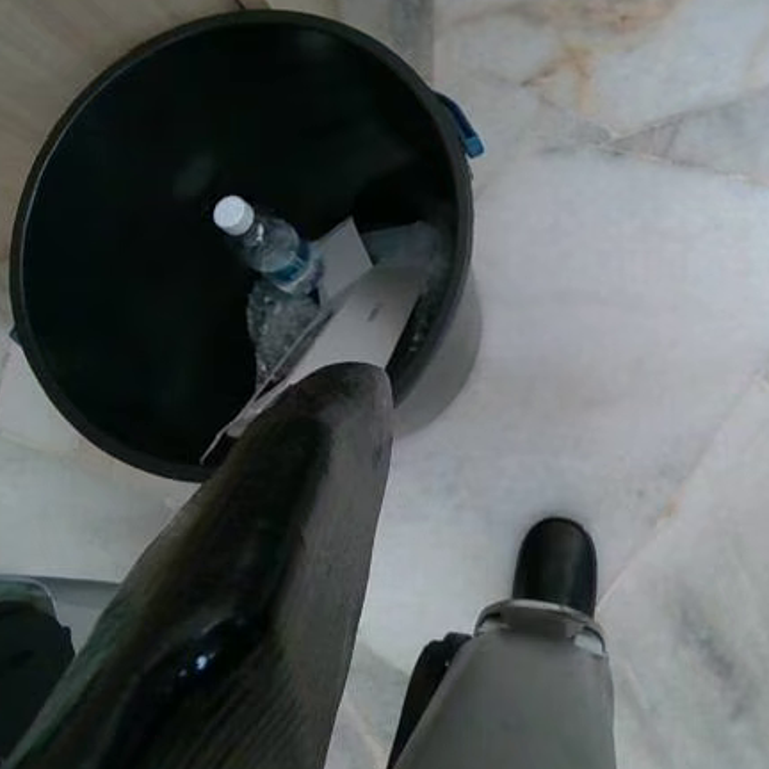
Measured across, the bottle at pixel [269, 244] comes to 1.9 inches.
